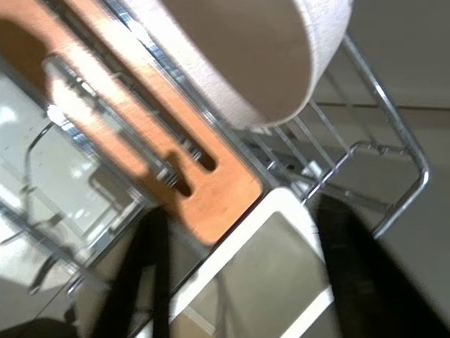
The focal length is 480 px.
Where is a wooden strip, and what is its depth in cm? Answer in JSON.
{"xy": [4, 14], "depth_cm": 18.7}
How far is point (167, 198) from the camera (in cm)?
23.1
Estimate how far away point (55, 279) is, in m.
0.830
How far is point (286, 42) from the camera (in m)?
0.180
